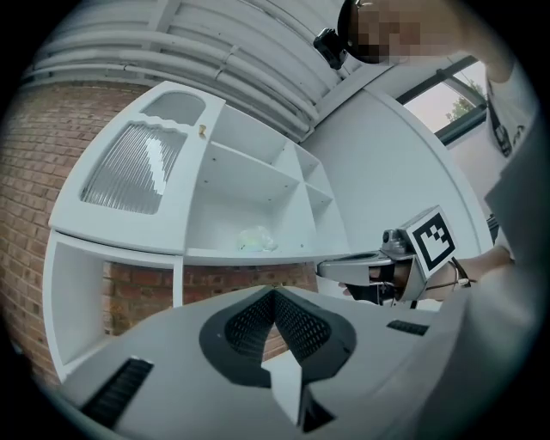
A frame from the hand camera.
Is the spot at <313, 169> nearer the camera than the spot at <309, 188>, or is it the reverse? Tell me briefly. The spot at <309, 188>, I think.
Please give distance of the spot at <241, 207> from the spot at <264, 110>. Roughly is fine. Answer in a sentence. My estimate is 105 centimetres.
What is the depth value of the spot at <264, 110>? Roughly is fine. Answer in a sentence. Its depth is about 100 centimetres.
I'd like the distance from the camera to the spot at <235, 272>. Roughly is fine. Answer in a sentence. I'd estimate 55 centimetres.
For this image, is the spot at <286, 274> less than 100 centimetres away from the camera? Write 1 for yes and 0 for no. 1
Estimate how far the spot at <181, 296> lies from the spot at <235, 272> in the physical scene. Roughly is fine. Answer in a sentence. They're about 39 centimetres apart.
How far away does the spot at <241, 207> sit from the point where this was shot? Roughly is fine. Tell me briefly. Roughly 61 centimetres.
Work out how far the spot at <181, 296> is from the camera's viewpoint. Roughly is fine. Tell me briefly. Maybe 17 centimetres.
